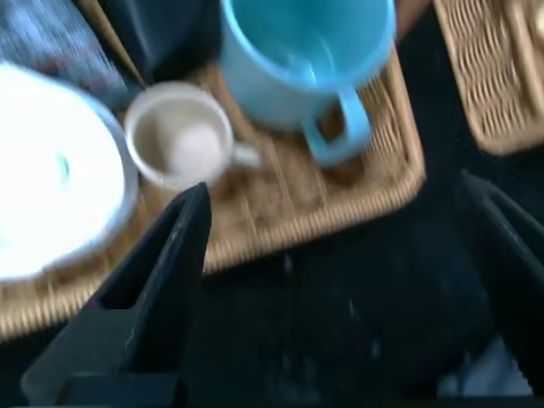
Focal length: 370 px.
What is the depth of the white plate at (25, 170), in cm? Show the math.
Physical size ≈ 9.7 cm
Edge pixels: (42, 76), (42, 272)
Size in pixels = 272 − 76 = 196 px
Distance from the camera = focal length × physical size / size in pixels = 370 × 9.7 / 196 = 18.3 cm
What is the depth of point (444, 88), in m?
0.287
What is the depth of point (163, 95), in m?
0.196
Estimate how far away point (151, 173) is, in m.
0.191
